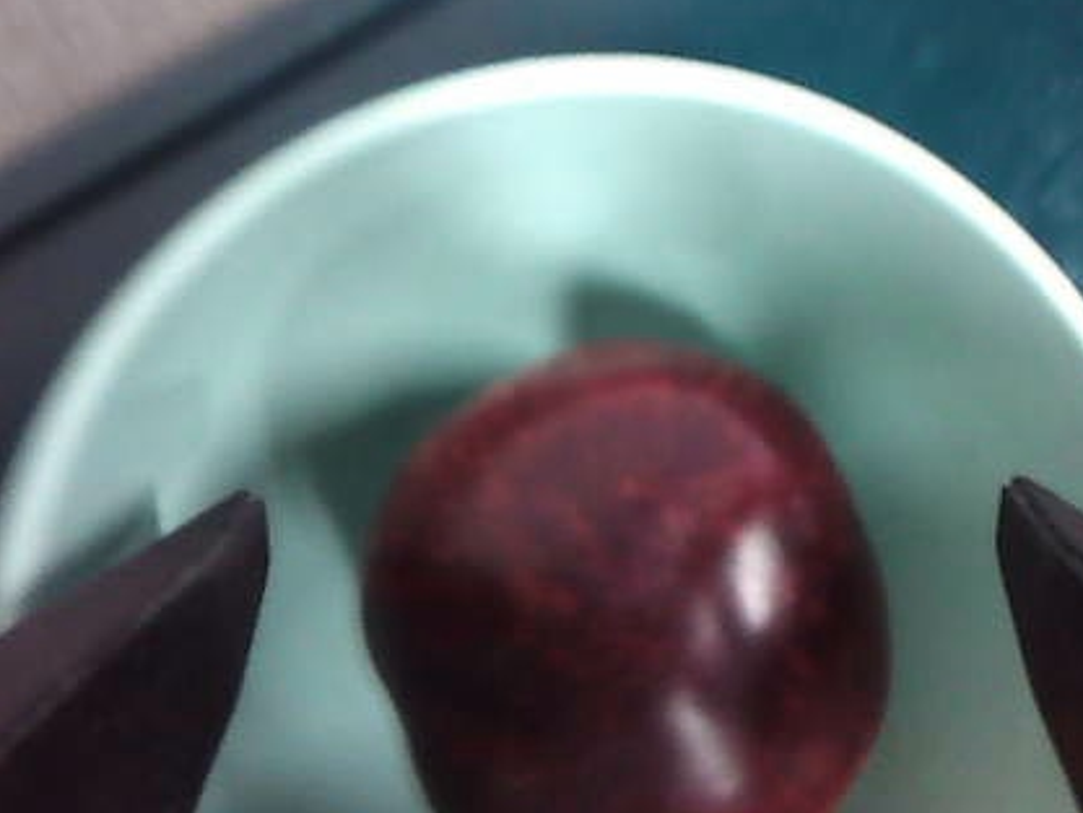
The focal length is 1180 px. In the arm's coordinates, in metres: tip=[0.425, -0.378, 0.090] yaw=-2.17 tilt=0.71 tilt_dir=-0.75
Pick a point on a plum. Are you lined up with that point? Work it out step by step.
Plum: pixel (634, 601)
Where the gripper would land if lowered vertically: (647, 519)
Offset right in the picture: about -0.002 m
Offset up in the picture: about -0.009 m
Picture right, in the arm's axes = (cos(yaw), sin(yaw)) = (cos(-2.17), sin(-2.17)) = (-0.564, -0.826)
Picture up, in the arm's axes = (-sin(yaw), cos(yaw)) = (0.826, -0.564)
Move = offset right * picture right + offset up * picture up = -0.002 * (-0.564, -0.826) + (-0.009) * (0.826, -0.564) = (-0.006, 0.007) m
Goal = tip + move = (0.425, -0.378) + (-0.006, 0.007) = (0.419, -0.371) m
Length of the move = sqrt((-0.006)^2 + 0.007^2) = 0.009 m
Lined up (within 0.02 m)? 0.009 < 0.02, so yes
